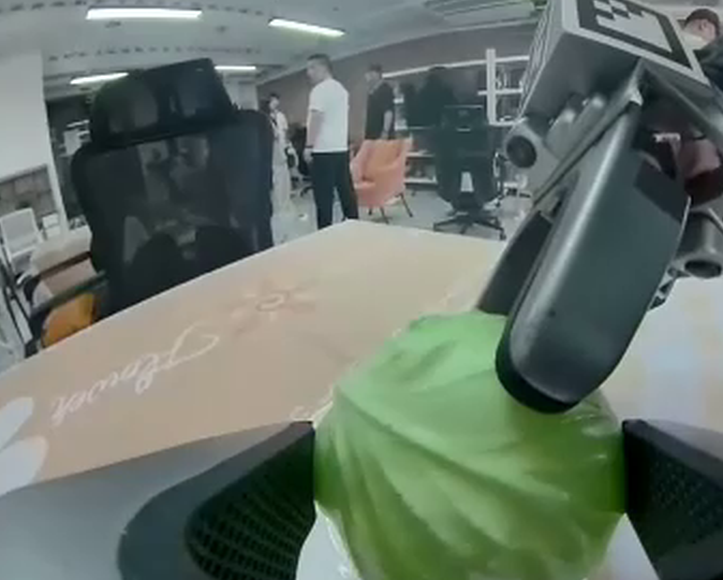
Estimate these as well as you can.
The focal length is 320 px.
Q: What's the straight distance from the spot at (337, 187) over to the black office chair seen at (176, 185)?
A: 222.5 cm
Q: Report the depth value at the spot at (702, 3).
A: 145.4 cm
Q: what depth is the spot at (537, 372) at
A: 7.4 cm
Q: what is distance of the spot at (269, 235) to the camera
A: 81.5 cm
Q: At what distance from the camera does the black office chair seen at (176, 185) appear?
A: 77.6 cm
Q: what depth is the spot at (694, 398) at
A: 14.2 cm
